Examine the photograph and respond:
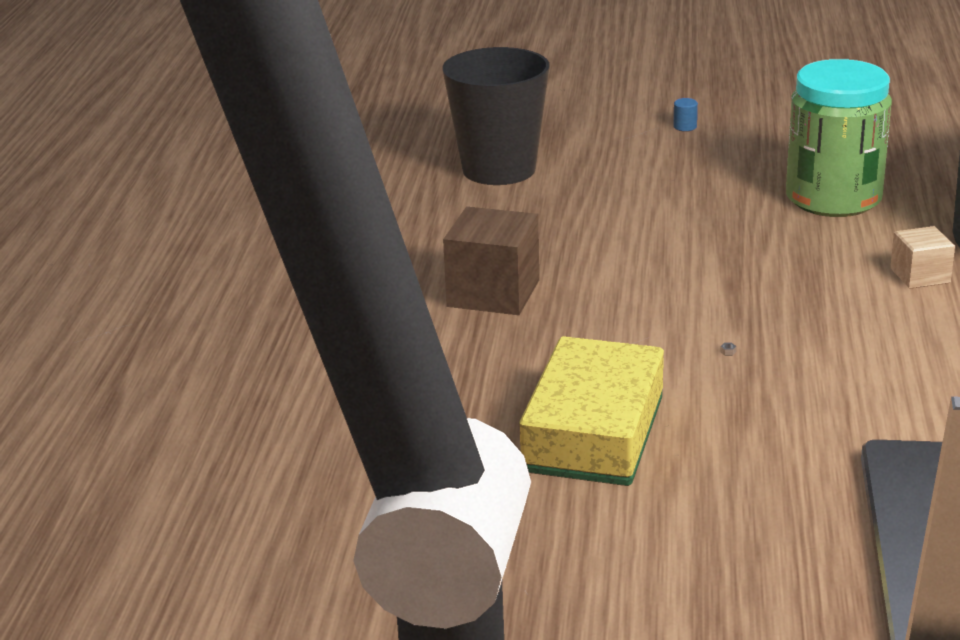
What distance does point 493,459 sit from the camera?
26.49 inches

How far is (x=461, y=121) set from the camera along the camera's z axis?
4.535 ft

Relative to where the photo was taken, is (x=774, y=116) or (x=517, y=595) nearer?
(x=517, y=595)

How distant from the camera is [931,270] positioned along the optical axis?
47.89 inches

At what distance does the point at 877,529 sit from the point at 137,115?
0.891m

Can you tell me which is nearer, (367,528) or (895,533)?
(367,528)

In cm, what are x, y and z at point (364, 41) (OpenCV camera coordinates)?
(-12.1, -29.2, 172.7)

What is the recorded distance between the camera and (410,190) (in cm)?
140.2

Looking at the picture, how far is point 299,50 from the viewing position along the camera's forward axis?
22.44 inches

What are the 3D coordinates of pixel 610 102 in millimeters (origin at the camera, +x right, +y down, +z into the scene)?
(123, -206, 1557)

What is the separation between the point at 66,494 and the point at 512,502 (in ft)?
1.484

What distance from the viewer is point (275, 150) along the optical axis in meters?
0.582

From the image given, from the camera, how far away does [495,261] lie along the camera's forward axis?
3.907 feet

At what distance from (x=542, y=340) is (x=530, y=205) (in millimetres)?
223

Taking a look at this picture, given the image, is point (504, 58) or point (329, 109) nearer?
point (329, 109)

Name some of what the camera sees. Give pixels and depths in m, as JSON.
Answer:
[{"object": "cube", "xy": [491, 260], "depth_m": 1.191}, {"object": "cup", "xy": [497, 111], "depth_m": 1.361}]

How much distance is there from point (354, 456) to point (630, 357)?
0.191 metres

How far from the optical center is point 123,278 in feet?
4.200
